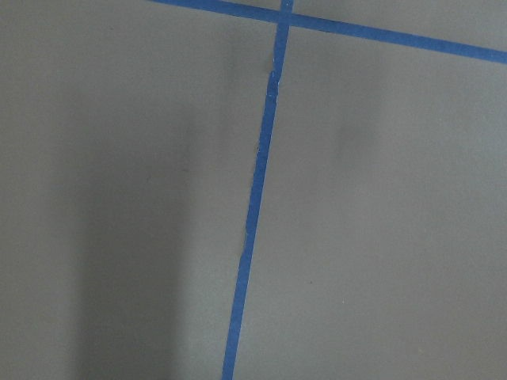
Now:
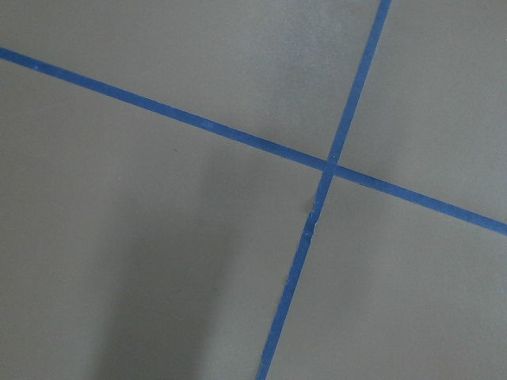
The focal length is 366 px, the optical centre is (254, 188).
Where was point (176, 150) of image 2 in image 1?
[111, 27]
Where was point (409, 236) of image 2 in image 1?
[380, 78]
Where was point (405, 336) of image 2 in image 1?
[389, 182]
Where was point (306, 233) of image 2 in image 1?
[270, 94]
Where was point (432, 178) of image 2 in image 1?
[398, 10]
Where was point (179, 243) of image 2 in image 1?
[138, 129]
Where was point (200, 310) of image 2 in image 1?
[174, 193]
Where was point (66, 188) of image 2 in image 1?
[4, 92]
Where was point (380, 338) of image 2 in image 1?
[363, 188]
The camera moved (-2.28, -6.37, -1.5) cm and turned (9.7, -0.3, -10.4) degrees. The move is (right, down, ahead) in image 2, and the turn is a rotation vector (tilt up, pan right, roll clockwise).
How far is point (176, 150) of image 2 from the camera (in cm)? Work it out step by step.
Match in image 1: (111, 27)
Lens distortion: small
Corrected for the turn = (111, 27) rotated by (-9.7, 0.3, 10.4) degrees = (146, 75)
Shift in y = 75 − 150 = -75 px
Pixels from centre = 75 − 188 = -113 px
Depth = (focal length × move down − pixels from centre × move ahead) / shift = (366 × (-6.37) − (-113) × (-1.5)) / (-75) = (-2331.42 − 169.5) / (-75) = -2500.92 / (-75) = 33.3 cm
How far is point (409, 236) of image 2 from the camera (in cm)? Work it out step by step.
Match in image 1: (380, 78)
Lens distortion: small
Corrected for the turn = (380, 78) rotated by (-9.7, 0.3, 10.4) degrees = (390, 166)
Shift in y = 166 − 236 = -70 px
Pixels from centre = 166 − 188 = -22 px
Depth = (focal length × move down − pixels from centre × move ahead) / shift = (366 × (-6.37) − (-22) × (-1.5)) / (-70) = (-2331.42 − 33) / (-70) = -2364.42 / (-70) = 33.8 cm
